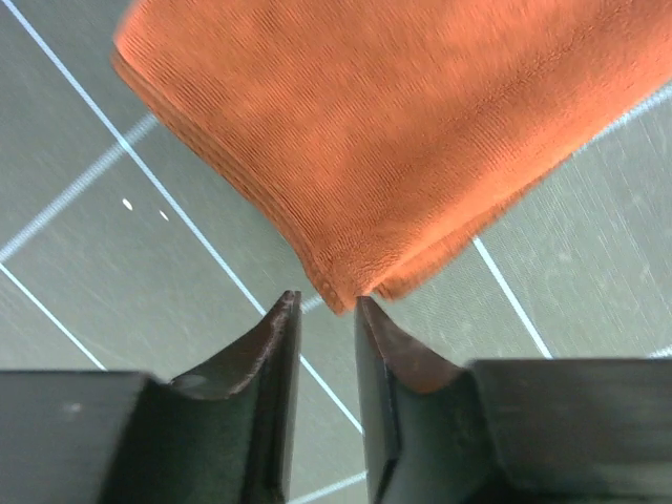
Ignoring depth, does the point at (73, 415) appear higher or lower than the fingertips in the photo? In the photo, the point at (73, 415) appears lower than the fingertips.
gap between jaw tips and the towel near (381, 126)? Around 7.4 cm, I'd say.
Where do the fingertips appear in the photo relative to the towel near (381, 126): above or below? In the photo, the fingertips are below the towel near (381, 126).
